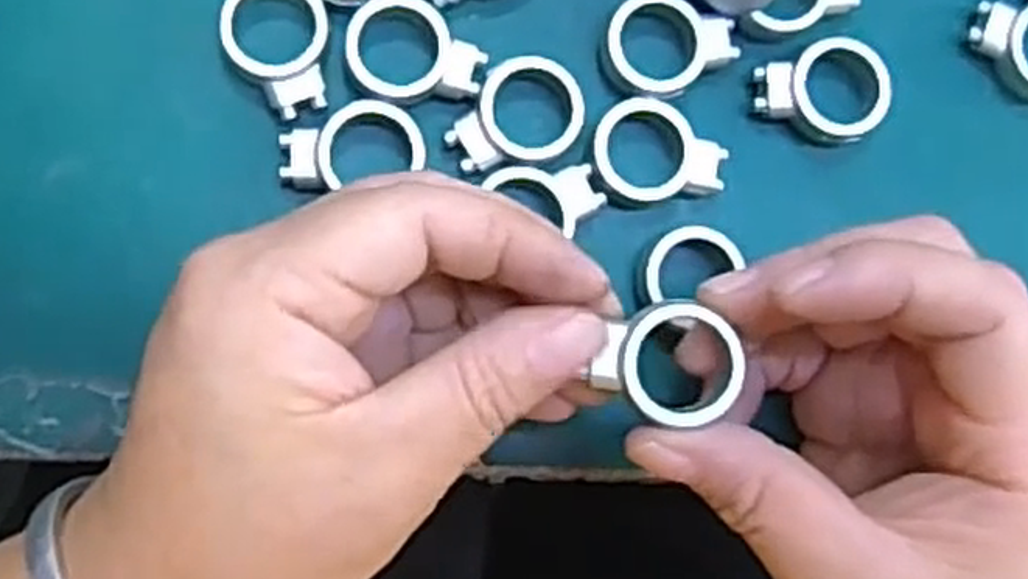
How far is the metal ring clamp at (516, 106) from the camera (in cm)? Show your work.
Opposite edges: (453, 123), (586, 123)
Actual span: about 3.3 cm
Span in the image = 586 - 453 = 133 px
Focal length: about 1120 px
Distance from the camera = focal length * actual span / span in the image = 1120 * 3.3 / 133 = 27.8 cm
